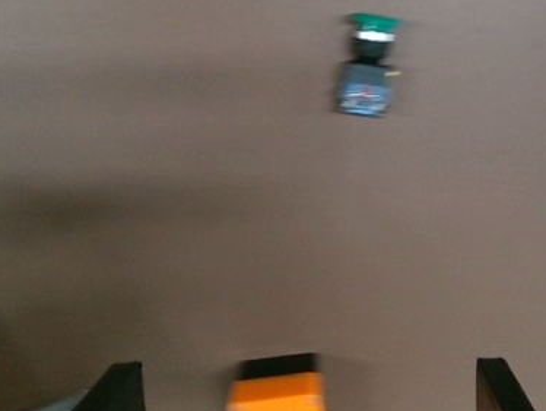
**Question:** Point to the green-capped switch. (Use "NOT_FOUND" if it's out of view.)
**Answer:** (x=367, y=72)

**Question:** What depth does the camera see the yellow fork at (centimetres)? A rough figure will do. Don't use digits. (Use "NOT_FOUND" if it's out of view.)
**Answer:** NOT_FOUND

